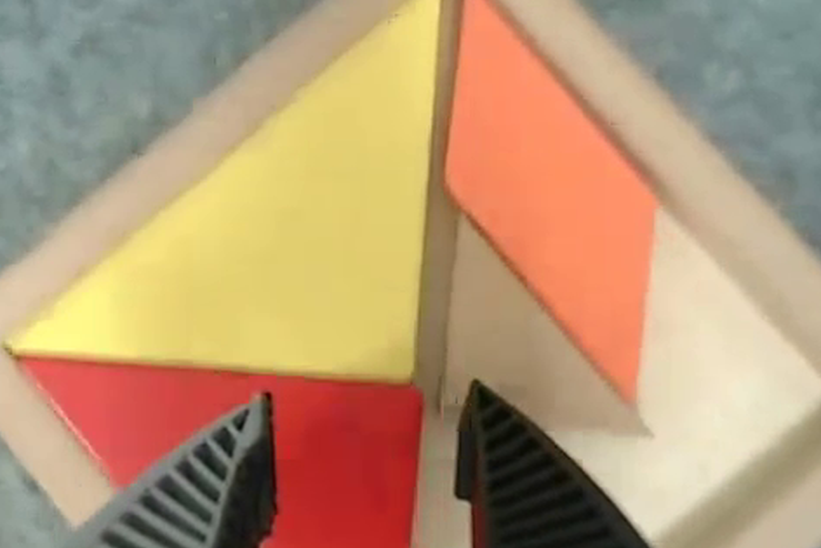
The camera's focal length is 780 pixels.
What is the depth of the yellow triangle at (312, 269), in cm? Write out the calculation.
True size: about 5.0 cm
Endpoints: (220, 162), (407, 378)
Size in pixels = sqrt((407 - 220)^2 + (378 - 162)^2) = 286 px
Depth = focal length * true size / size in pixels = 780 * 5.0 / 286 = 13.6 cm
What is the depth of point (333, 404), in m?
0.14
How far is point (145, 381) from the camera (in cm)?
13.7
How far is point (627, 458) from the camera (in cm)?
13.8
